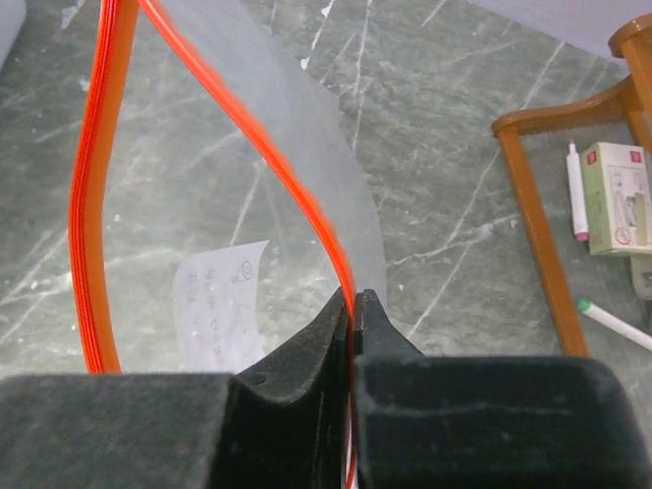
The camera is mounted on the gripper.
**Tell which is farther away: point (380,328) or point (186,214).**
Point (186,214).

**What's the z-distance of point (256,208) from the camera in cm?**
Approximately 42.3cm.

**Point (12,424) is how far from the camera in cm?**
Approximately 3.6cm.

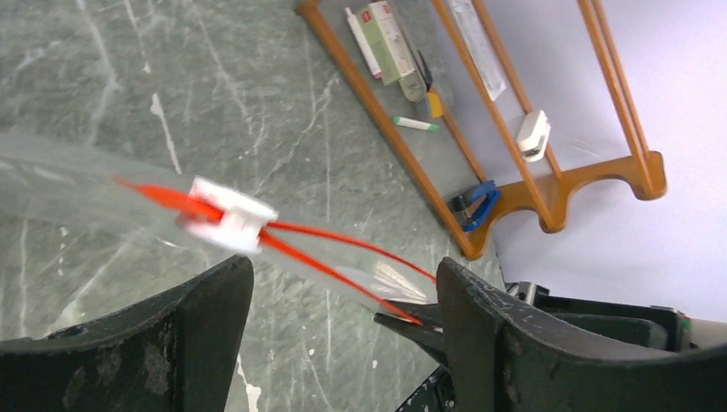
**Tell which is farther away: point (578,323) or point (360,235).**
Point (360,235).

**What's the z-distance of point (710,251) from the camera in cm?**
Approximately 64.6cm.

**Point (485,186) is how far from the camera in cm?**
Approximately 73.9cm.

